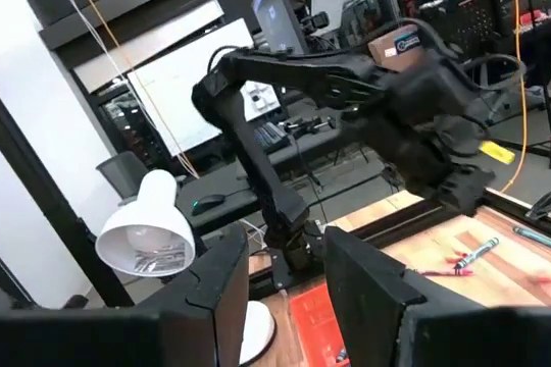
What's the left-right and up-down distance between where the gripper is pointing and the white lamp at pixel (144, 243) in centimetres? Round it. left: 18 centimeters, then down: 19 centimeters
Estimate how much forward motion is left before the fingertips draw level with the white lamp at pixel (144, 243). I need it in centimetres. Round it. 31 centimeters
